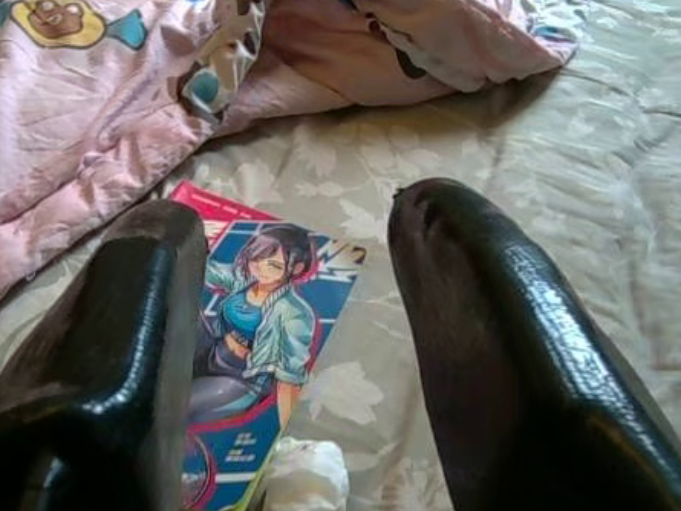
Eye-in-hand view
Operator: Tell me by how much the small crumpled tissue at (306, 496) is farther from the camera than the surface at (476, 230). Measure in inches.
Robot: About 9.5 inches.
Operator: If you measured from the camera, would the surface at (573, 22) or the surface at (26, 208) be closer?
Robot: The surface at (26, 208).
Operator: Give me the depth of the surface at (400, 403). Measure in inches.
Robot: About 15.0 inches.
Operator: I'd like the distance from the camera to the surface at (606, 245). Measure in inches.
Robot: About 20.4 inches.
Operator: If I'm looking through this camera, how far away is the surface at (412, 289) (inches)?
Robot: About 3.7 inches.
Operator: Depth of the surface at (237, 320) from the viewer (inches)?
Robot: About 15.1 inches.
